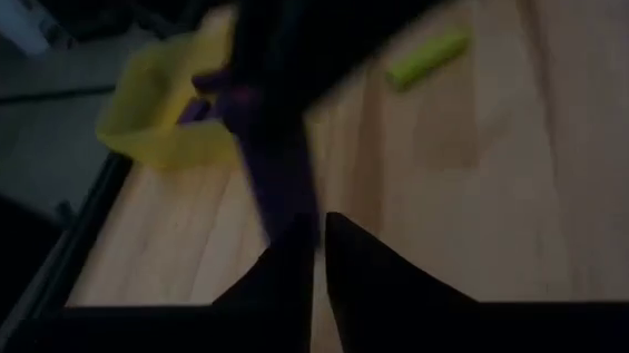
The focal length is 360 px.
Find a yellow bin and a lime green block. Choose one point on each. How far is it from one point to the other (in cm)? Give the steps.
Yellow bin: at (196, 58), depth ~ 39.0 cm
Lime green block: at (443, 48), depth ~ 31.4 cm
Gap across the image ~ 23.5 cm
Depth gap = 39.0 - 31.4 = 7.6 cm
Distance = sqrt(gap across the image**2 + depth gap**2) = sqrt(23.5**2 + 7.6**2) = 24.7 cm
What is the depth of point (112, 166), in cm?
38.2
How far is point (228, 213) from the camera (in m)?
0.32
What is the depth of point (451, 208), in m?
0.25
